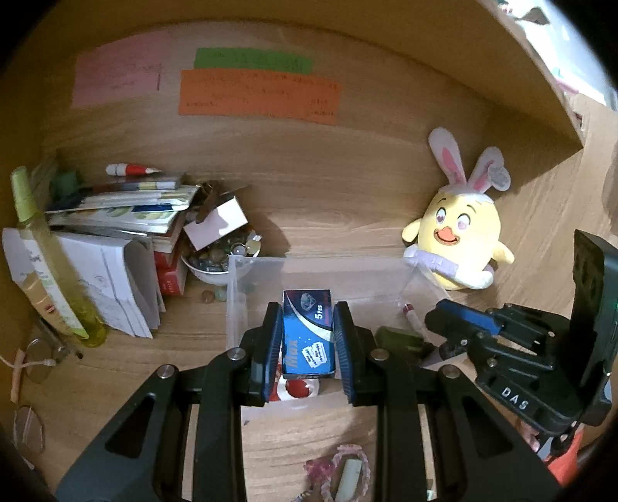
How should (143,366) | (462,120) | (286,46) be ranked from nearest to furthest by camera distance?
(143,366), (286,46), (462,120)

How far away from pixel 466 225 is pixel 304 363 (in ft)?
1.09

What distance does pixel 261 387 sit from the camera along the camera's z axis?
67 mm

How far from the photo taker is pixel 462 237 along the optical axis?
1.026 ft

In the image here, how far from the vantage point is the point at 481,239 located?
29.9 centimetres

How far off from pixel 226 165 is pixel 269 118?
85mm

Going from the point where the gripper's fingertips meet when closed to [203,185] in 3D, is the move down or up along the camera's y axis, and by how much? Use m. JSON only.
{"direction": "up", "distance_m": 0.116}

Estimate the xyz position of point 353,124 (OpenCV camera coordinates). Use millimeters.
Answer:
(65, -177, 300)

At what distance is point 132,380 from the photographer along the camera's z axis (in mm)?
173

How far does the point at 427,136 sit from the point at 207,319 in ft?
1.42

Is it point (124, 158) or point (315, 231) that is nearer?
point (124, 158)

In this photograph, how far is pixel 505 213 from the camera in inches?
12.66

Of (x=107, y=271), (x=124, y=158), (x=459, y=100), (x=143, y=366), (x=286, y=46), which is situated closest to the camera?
(x=107, y=271)

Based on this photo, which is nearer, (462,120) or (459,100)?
(459,100)

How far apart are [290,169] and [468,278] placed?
1.018 feet

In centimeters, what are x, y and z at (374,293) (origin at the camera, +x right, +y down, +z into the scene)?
(9.9, 6.5, 34.0)

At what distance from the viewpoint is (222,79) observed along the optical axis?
22.0 cm

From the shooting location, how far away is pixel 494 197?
34.3cm

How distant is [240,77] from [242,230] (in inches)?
8.13

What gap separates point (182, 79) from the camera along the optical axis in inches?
8.01

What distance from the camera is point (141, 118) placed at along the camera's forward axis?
0.21 m

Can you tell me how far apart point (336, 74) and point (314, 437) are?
0.42 m

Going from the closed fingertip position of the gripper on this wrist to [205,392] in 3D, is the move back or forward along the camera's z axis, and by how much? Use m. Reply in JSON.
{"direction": "back", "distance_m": 0.073}

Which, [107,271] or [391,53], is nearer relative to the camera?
[107,271]

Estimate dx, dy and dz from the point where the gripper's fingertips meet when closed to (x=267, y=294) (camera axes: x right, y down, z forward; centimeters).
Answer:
(-5.1, 2.1, 15.8)

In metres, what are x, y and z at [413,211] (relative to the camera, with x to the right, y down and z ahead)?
(0.204, -0.074, 0.424)

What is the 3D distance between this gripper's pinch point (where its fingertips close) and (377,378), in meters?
0.07
